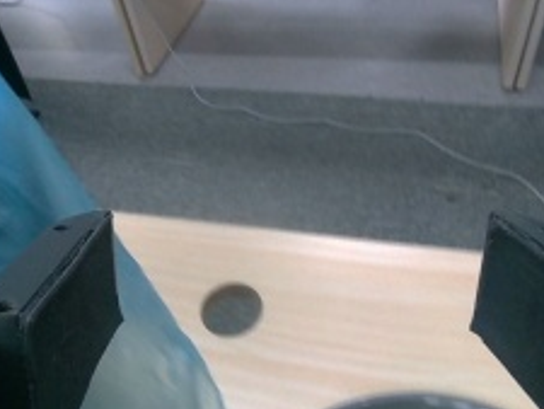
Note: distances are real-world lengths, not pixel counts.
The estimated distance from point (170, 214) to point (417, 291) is 3 feet.
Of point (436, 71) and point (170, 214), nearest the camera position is point (170, 214).
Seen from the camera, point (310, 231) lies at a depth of 4 feet.
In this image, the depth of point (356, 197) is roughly 4 feet.
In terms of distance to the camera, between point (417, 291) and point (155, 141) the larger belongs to point (155, 141).
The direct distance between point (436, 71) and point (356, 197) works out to 2 feet.
